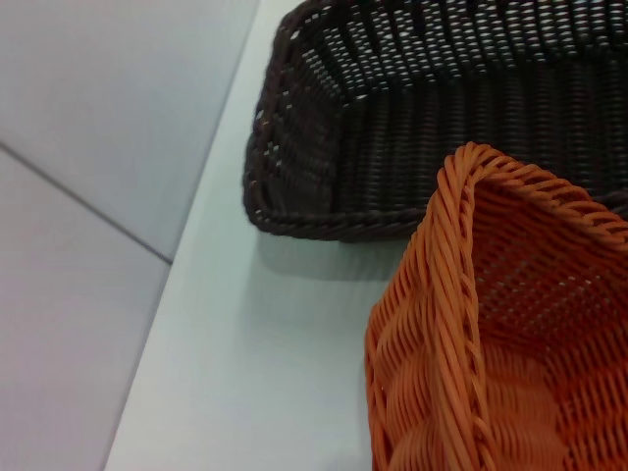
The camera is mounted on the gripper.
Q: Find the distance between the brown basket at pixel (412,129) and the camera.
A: Approx. 19.1 inches
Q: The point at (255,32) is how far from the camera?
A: Approx. 26.9 inches
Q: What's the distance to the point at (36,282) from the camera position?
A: Approx. 17.9 inches
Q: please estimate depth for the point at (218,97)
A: Approx. 26.1 inches
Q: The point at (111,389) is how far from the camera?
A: Approx. 20.5 inches
